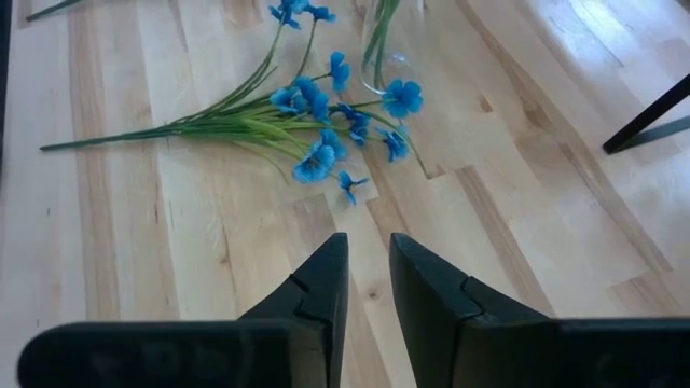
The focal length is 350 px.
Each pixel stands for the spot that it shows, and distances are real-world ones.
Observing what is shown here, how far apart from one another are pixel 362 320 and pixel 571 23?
1.213ft

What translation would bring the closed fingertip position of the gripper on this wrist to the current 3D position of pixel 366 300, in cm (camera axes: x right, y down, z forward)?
(0.6, 6.3, 15.5)

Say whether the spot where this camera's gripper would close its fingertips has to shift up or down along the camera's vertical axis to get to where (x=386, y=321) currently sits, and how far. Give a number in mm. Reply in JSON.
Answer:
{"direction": "down", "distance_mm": 77}

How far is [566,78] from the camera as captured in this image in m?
0.337

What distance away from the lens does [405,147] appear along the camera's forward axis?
0.311 metres

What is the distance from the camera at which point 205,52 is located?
368 mm

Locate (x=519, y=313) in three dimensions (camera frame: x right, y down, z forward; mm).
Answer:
(30, 21, 60)

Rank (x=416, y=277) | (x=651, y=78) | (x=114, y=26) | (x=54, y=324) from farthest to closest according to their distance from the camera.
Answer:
(x=114, y=26) → (x=651, y=78) → (x=54, y=324) → (x=416, y=277)

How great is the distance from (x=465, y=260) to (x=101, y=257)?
0.957ft

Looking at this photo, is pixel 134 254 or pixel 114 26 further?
pixel 114 26

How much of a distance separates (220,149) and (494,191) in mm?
244

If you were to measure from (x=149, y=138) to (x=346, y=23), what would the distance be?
0.233 meters

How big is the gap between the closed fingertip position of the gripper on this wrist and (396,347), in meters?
0.171

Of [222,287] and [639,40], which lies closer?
[222,287]

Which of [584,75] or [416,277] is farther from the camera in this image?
[584,75]

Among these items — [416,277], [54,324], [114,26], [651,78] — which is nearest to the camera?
[416,277]

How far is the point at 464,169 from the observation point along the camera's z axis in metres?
0.304

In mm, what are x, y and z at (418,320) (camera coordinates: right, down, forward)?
(17, 29, 78)

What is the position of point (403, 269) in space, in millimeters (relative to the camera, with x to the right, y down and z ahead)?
(15, 19, 87)

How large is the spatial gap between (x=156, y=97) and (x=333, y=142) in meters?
0.189

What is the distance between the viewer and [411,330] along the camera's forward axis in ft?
0.276

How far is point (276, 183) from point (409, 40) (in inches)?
8.09

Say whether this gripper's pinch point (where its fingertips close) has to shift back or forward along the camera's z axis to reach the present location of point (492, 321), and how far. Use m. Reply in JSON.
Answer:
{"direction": "back", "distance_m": 0.053}

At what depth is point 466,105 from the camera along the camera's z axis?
0.330 meters

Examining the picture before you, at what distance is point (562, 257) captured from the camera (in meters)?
0.271

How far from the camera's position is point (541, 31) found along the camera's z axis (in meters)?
0.362

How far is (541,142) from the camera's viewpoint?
0.311 m
